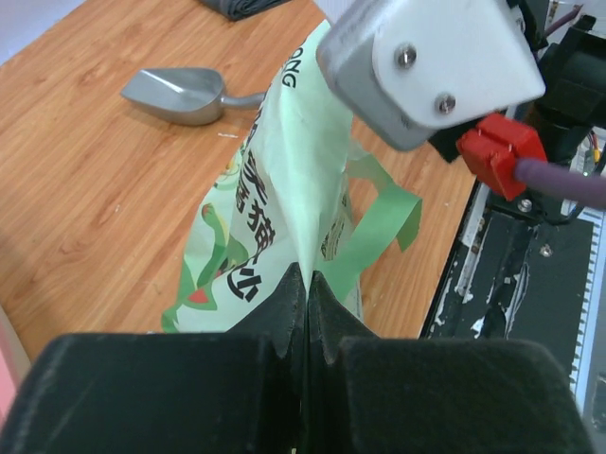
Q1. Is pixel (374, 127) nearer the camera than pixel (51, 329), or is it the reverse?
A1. Pixel (374, 127)

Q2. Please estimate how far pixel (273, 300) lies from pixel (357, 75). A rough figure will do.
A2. 7 centimeters

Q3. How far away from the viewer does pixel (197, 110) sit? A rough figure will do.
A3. 44 centimeters

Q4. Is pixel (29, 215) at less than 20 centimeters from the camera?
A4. No

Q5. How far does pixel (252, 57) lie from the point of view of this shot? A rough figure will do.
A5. 54 centimeters

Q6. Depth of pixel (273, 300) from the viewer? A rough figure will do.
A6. 11 centimeters

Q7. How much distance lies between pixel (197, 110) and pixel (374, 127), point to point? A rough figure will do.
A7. 38 centimeters

